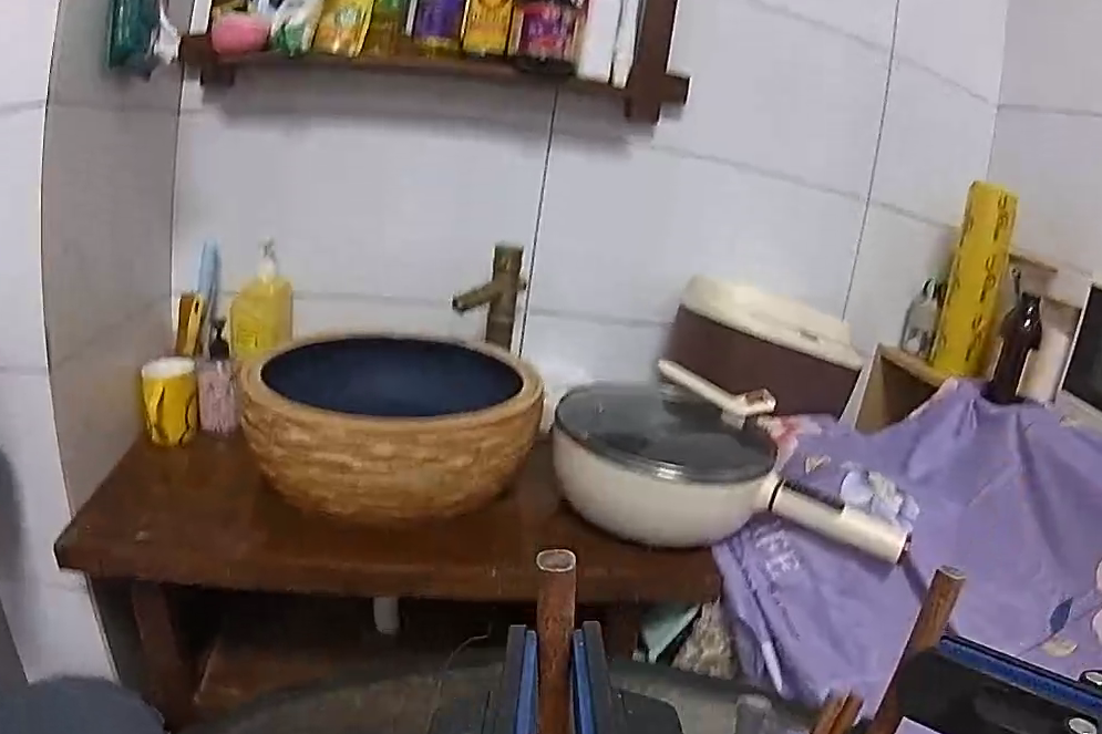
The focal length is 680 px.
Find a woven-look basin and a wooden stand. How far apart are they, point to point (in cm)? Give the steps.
Woven-look basin: at (394, 433), depth ≈ 67.8 cm
Wooden stand: at (173, 521), depth ≈ 70.9 cm
Difference in the image plane ≈ 30.4 cm
Depth difference = 70.9 - 67.8 = 3.1 cm
Straight-line distance = sqrt(difference in the image plane^2 + depth difference^2) = sqrt(30.4^2 + 3.1^2) = 30.6 cm
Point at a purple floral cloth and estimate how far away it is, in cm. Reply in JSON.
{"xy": [1059, 544], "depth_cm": 74.4}
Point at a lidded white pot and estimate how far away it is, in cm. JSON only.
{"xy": [660, 466], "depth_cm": 73.9}
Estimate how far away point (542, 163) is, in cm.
98.8
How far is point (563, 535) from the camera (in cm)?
81.3
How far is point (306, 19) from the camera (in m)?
0.746
